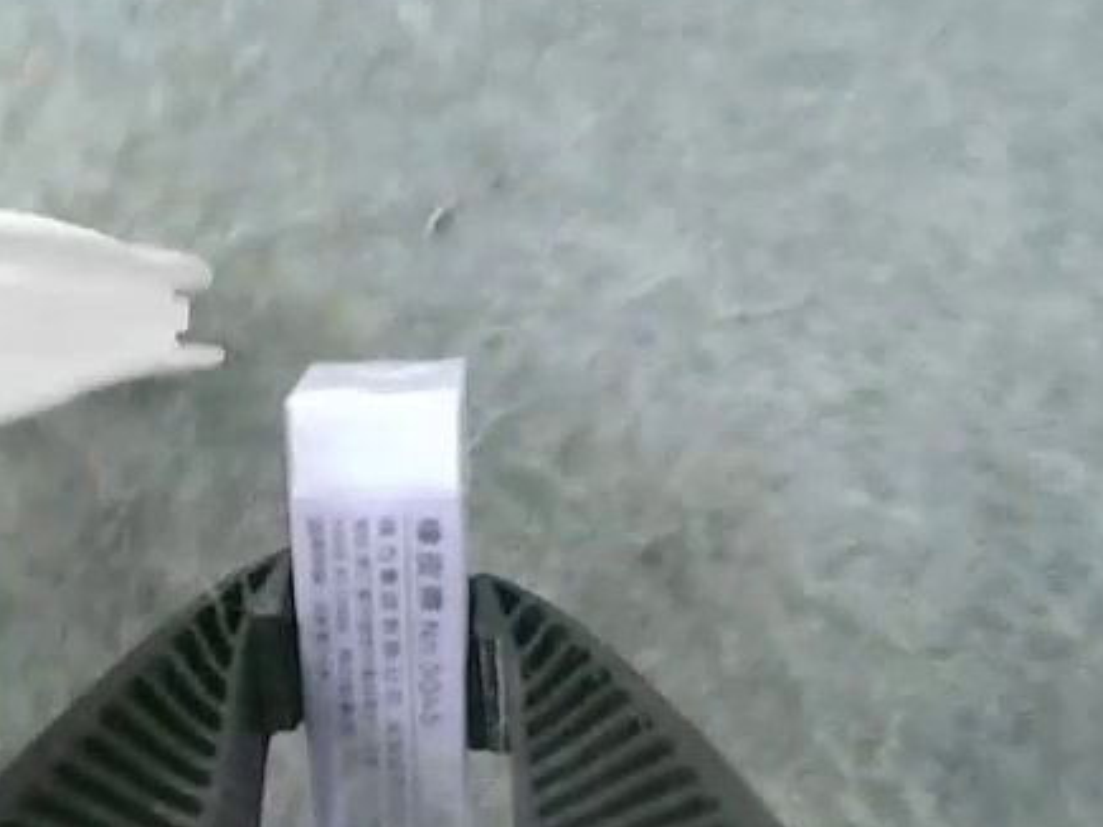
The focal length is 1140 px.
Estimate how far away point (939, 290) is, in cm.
27.2
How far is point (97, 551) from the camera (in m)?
0.23
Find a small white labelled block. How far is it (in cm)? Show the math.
Location: (376, 501)
Endpoints: (303, 671), (465, 668)
Size in pixels = sqrt((465 - 303)^2 + (671 - 668)^2) = 162 px
Real size: about 1.7 cm
Distance = focal length * real size / size in pixels = 1140 * 1.7 / 162 = 12.0 cm
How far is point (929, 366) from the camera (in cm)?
26.2
